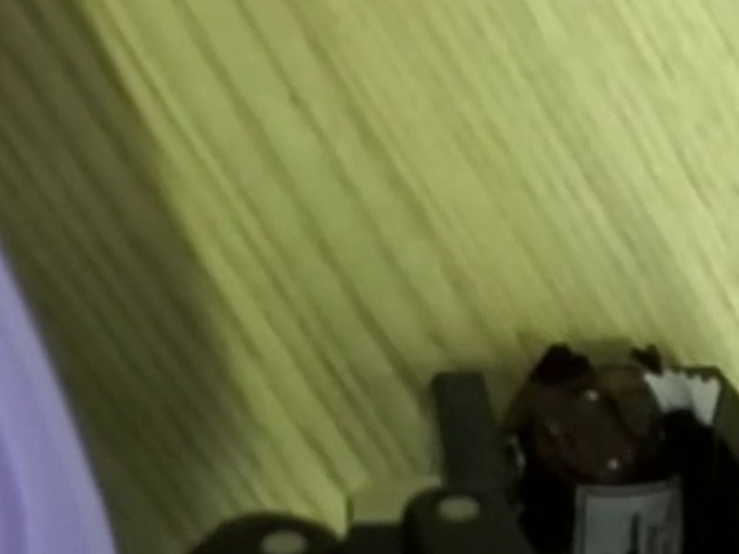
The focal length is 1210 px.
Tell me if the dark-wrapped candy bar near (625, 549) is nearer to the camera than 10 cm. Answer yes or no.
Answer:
No
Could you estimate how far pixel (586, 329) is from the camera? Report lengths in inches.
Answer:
6.8 in, roughly.
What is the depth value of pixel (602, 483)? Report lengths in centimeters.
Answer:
Estimated at 14.8 cm.
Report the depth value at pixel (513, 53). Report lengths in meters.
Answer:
Roughly 0.165 m.
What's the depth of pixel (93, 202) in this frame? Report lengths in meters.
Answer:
The camera is 0.164 m from pixel (93, 202).
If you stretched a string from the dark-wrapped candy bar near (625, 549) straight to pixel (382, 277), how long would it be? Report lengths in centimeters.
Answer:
Roughly 5.0 cm in a straight line.
